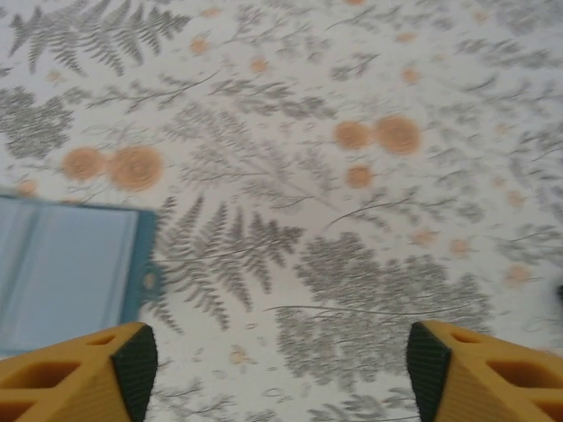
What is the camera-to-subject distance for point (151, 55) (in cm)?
31.4

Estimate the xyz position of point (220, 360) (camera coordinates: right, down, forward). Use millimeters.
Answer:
(-40, 98, 231)

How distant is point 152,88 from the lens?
301mm

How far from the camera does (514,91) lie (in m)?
0.33

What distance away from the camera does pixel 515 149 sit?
1.007 ft

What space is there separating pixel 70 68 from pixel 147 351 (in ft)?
1.00

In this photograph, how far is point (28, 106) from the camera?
0.939ft

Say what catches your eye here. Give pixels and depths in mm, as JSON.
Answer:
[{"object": "card holder", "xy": [54, 266], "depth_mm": 237}]

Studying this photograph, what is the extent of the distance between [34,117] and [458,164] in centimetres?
35.0

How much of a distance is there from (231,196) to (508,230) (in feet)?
0.72

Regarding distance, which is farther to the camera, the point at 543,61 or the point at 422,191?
the point at 543,61

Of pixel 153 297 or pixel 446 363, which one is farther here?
pixel 153 297

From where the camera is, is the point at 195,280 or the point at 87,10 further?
the point at 87,10

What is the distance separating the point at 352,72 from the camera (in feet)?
1.06

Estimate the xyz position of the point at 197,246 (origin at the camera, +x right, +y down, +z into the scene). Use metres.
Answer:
(-0.061, 0.025, 0.256)

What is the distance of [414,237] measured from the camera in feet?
0.89

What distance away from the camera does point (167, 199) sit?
267mm

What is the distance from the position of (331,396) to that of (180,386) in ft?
0.32
